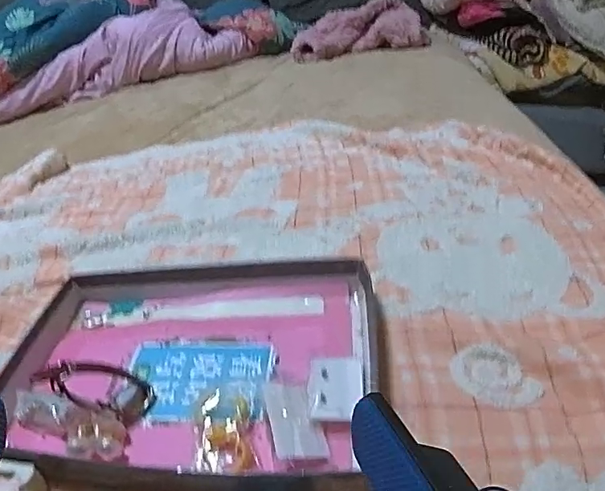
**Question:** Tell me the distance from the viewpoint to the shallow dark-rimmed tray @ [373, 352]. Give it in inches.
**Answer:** 14.2 in

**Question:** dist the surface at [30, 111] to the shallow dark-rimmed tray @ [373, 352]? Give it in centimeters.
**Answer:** 153.8 cm

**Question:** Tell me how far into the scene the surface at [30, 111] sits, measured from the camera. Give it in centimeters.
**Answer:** 144.0 cm

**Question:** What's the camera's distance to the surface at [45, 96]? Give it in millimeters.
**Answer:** 1432 mm

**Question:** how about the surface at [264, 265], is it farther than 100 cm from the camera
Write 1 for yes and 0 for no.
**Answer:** 0

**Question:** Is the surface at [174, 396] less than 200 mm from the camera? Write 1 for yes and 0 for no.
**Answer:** 0

